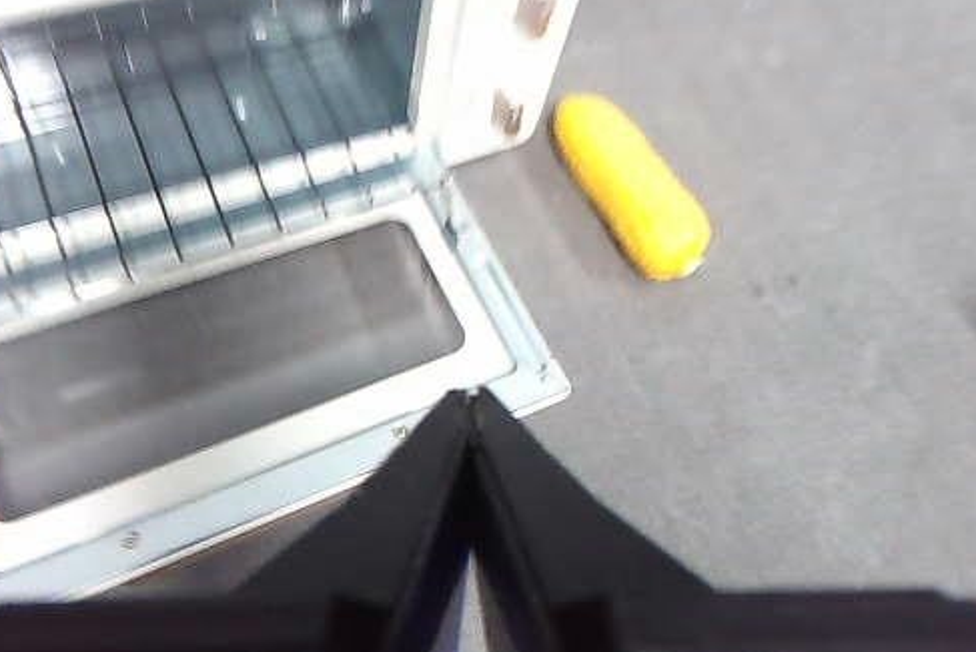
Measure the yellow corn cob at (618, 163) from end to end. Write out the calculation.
Actual size ≈ 13.0 cm
Edges: (573, 97), (691, 272)
Apparent size = √((691 − 573)² + (272 − 97)²) = 211 px
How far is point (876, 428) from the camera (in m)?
0.50
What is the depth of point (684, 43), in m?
0.64
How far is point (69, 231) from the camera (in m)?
0.44
